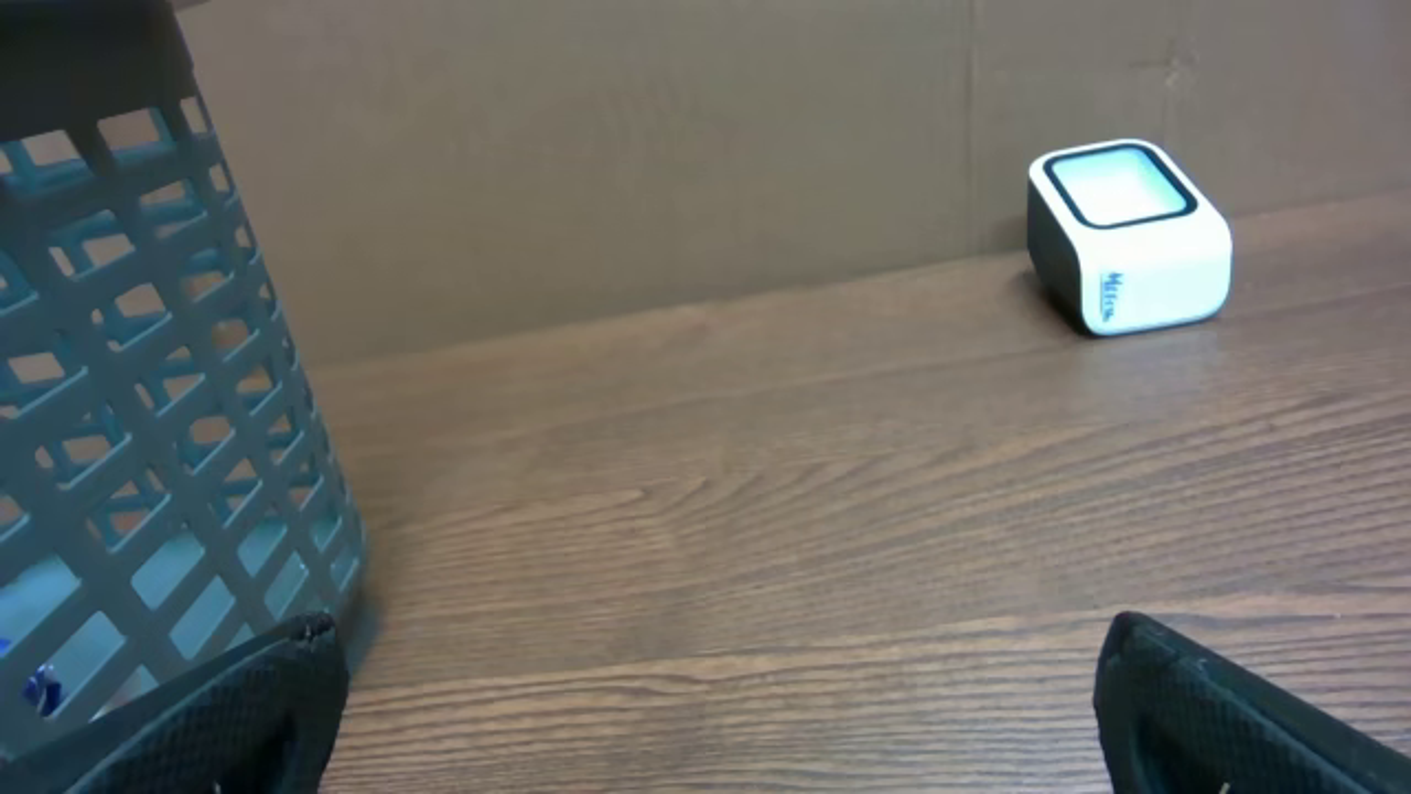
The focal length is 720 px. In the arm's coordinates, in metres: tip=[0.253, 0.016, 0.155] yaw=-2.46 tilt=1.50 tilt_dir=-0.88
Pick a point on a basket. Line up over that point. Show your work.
Basket: pixel (153, 442)
Where the gripper would land: below the image
Offset right in the image ~ -0.155 m
Offset up in the image ~ 0.096 m
Image right, in the arm's axes = (cos(yaw), sin(yaw)) = (cos(-2.46), sin(-2.46)) = (-0.777, -0.630)
Image up, in the arm's axes = (-sin(yaw), cos(yaw)) = (0.630, -0.777)
Move = offset right * image right + offset up * image up = -0.155 * (-0.777, -0.630) + 0.096 * (0.630, -0.777) = (0.181, 0.023) m
Goal = tip + move = (0.253, 0.016) + (0.181, 0.023) = (0.434, 0.039) m
Length of the move = sqrt(0.181**2 + 0.023**2) = 0.182 m
Lined up before the move (within 0.02 m)? 0.182 >= 0.02, so no
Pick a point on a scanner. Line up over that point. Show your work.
Scanner: pixel (1125, 234)
Where the gripper would land: below the image
Offset right in the image ~ 0.239 m
Offset up in the image ~ 0.358 m
Image right, in the arm's axes = (cos(yaw), sin(yaw)) = (cos(-2.46), sin(-2.46)) = (-0.777, -0.630)
Image up, in the arm's axes = (-sin(yaw), cos(yaw)) = (0.630, -0.777)
Move = offset right * image right + offset up * image up = 0.239 * (-0.777, -0.630) + 0.358 * (0.630, -0.777) = (0.040, -0.429) m
Goal = tip + move = (0.253, 0.016) + (0.040, -0.429) = (0.293, -0.413) m
Length of the move = sqrt(0.040**2 + (-0.429)**2) = 0.431 m
Lined up before the move (within 0.02 m)? 0.431 >= 0.02, so no
